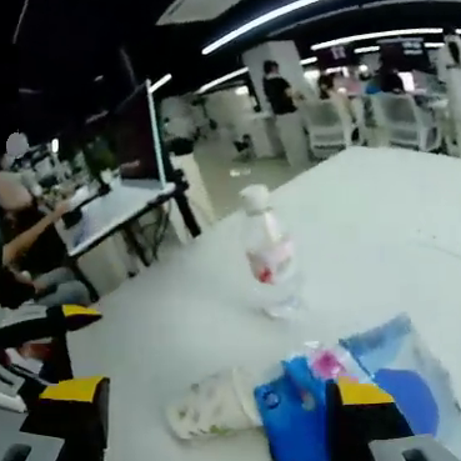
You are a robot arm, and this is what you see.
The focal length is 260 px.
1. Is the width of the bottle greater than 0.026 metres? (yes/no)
yes
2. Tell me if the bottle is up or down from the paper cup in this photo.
up
